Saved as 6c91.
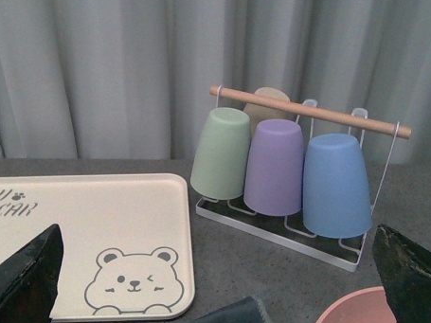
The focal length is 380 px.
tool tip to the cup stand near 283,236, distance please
The cup stand near 283,236 is 17.2 inches away.
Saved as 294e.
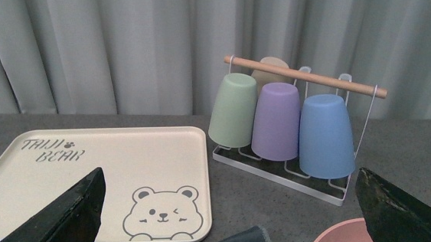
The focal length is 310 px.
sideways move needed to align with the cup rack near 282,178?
Probably 5.0 inches right.
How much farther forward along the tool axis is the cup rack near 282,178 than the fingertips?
I'd say 11.8 inches.
